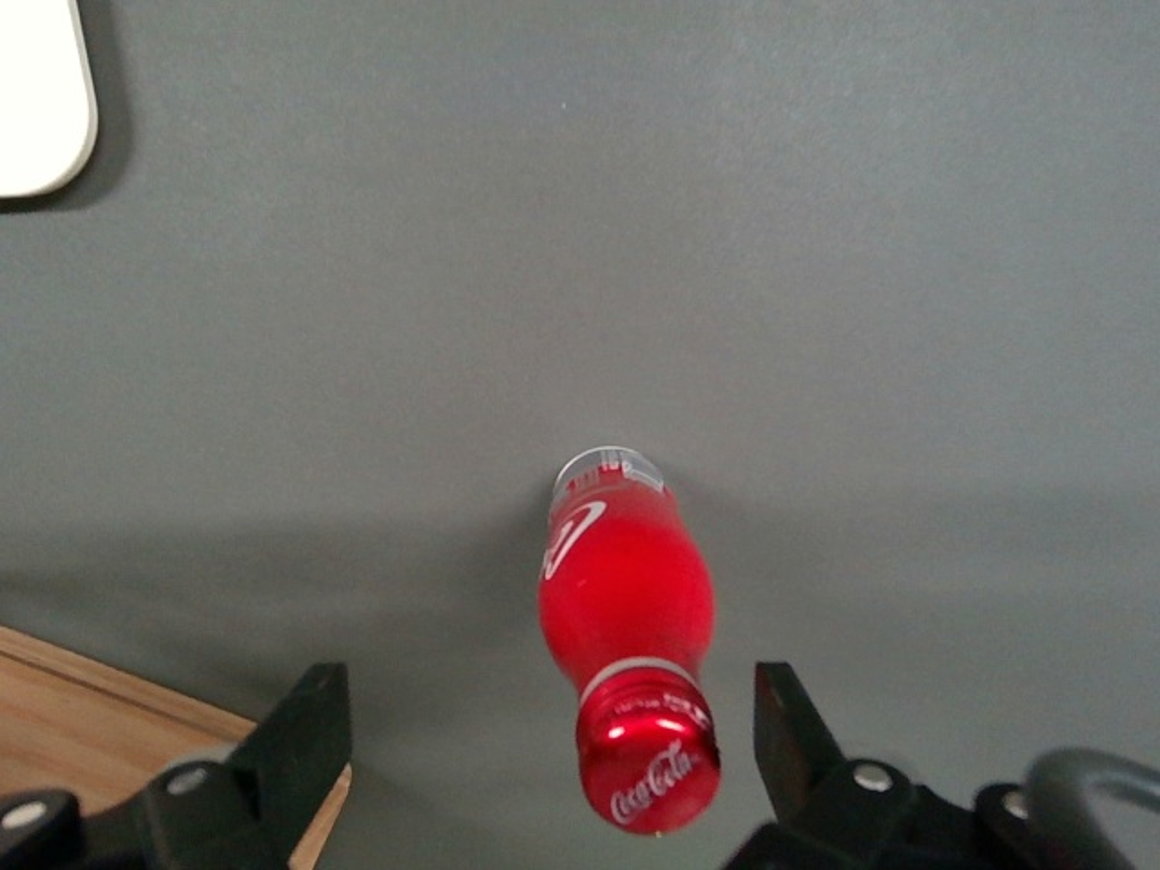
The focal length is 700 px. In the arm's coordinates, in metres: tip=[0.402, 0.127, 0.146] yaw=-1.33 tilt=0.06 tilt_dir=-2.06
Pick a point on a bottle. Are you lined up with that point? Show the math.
Bottle: at (629, 617)
Going straight down, the gripper lands at: (546, 619)
Offset right in the image ≈ 0.020 m
Offset up in the image ≈ 0.006 m
Image right, in the arm's axes = (cos(yaw), sin(yaw)) = (cos(-1.33), sin(-1.33)) = (0.238, -0.971)
Image up, in the arm's axes = (-sin(yaw), cos(yaw)) = (0.971, 0.238)
Move = offset right · image right + offset up · image up = 0.020 · (0.238, -0.971) + 0.006 · (0.971, 0.238) = (0.011, -0.018) m
New position = tip + move = (0.402, 0.127) + (0.011, -0.018) = (0.413, 0.109) m
Distance to move = √(0.011² + (-0.018)²) = 0.021 m
Lined up (within 0.02 m)? 0.021 ≥ 0.02, so no
